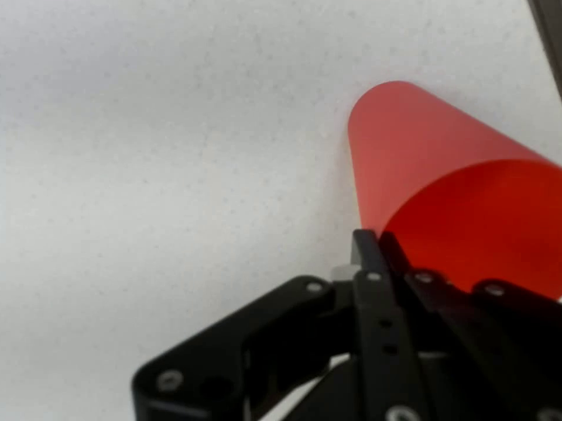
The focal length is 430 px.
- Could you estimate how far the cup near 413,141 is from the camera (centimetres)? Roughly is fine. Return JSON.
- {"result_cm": 18}
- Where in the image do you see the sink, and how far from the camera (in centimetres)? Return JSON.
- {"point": null, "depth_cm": null}
